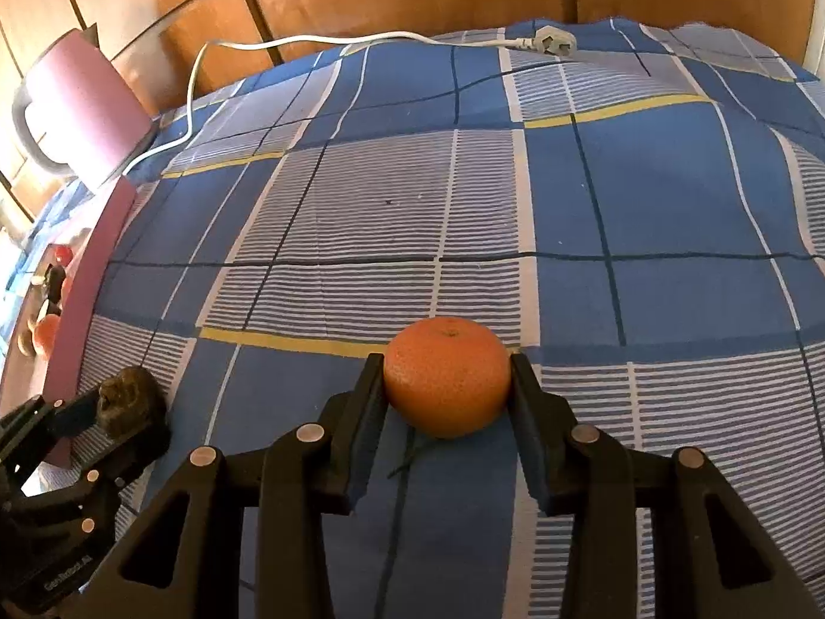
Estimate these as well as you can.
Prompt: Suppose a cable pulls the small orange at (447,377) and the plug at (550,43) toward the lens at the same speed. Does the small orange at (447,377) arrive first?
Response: yes

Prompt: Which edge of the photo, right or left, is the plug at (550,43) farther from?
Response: left

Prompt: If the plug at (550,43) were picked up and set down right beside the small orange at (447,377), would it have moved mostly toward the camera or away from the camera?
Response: toward the camera

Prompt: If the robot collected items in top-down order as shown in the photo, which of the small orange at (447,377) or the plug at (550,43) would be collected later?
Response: the small orange

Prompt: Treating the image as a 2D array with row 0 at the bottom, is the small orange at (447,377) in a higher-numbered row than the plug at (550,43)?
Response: no

